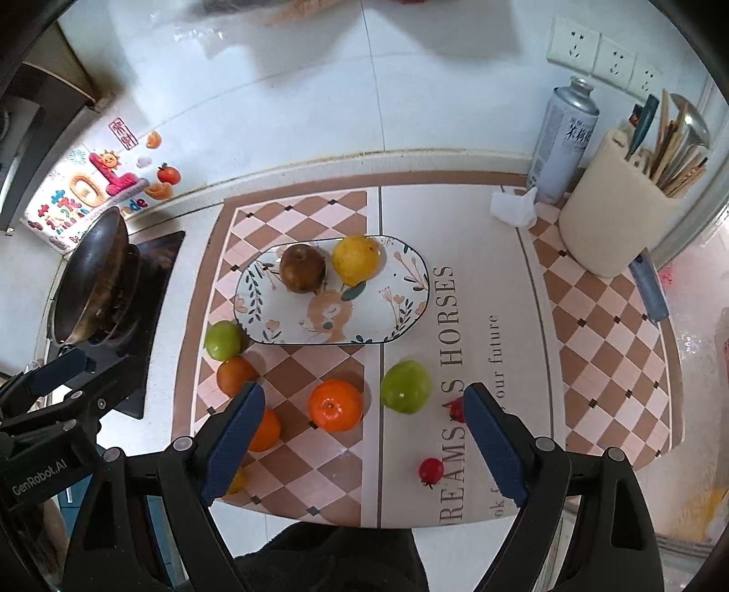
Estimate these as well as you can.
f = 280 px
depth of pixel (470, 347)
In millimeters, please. About 341 millimeters
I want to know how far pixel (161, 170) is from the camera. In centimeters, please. About 42.6 centimeters
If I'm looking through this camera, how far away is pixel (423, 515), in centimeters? About 26.8 centimeters
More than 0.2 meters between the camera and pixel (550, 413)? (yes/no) Yes
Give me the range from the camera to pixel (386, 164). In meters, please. About 0.459 meters
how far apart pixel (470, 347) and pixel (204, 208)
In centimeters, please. About 60.2 centimeters
